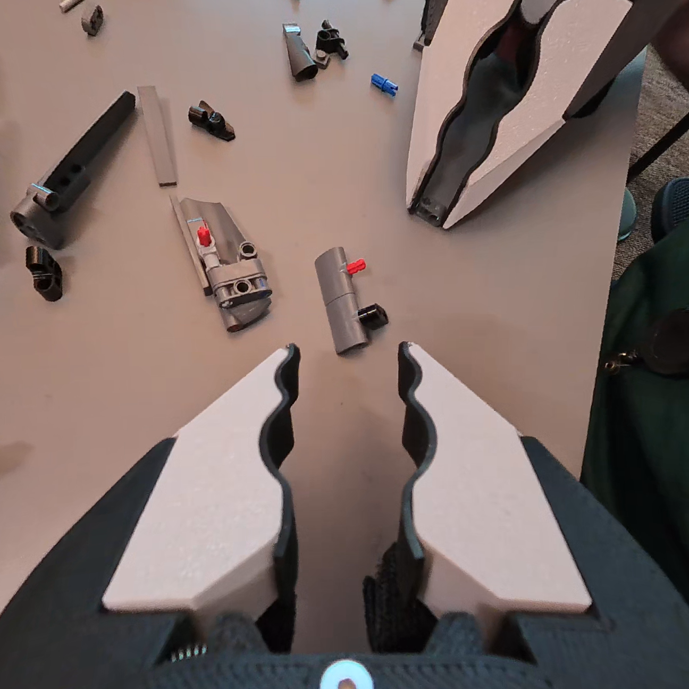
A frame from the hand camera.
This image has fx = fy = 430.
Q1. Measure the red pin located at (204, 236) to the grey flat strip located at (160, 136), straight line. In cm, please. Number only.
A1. 7

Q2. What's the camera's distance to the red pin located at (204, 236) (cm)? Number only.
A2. 18

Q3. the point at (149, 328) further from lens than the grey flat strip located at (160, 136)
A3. no

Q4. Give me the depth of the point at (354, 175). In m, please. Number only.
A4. 0.23

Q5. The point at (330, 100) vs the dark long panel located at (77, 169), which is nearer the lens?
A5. dark long panel located at (77, 169)

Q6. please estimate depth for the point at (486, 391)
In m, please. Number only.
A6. 0.20

